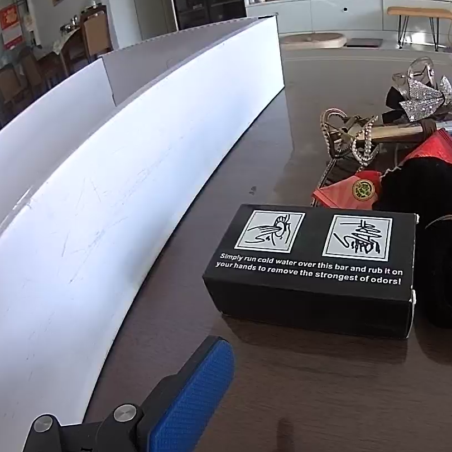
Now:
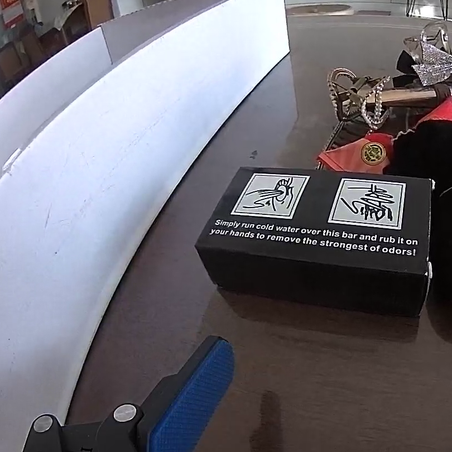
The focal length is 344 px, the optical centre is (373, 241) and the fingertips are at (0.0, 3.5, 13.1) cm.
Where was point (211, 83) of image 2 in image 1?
[211, 121]
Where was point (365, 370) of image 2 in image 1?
[359, 388]
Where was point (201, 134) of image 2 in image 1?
[203, 169]
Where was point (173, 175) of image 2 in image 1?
[178, 209]
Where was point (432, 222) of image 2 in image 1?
[416, 253]
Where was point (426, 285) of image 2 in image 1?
[411, 311]
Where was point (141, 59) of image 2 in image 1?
[147, 99]
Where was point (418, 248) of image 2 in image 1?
[403, 278]
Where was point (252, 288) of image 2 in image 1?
[254, 316]
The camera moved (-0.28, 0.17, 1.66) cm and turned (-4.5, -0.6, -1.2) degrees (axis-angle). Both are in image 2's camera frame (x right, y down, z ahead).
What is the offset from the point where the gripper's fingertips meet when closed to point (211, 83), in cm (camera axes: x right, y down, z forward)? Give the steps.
Same point in image 1: (211, 121)
Lens distortion: too large to triangulate
Depth by eye ≈ 23.3 cm
Right of the camera ≈ -13.0 cm
Down from the camera ≈ -12.7 cm
From the fingertips = (right, down, depth) - fingertips = (-13.0, -12.7, 23.3) - (0.0, 3.5, 13.1) = (-13.0, -16.2, 10.2) cm
Between the fingers? no
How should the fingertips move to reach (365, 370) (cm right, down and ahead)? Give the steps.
Same point in image 1: (359, 388)
Lens distortion: too large to triangulate
Depth by eye ≈ 14.1 cm
Right of the camera ≈ -0.4 cm
Down from the camera ≈ 5.5 cm
From the fingertips = (right, down, depth) - fingertips = (-0.4, 5.5, 14.1) - (0.0, 3.5, 13.1) = (-0.4, 2.0, 1.0) cm
Between the fingers? no
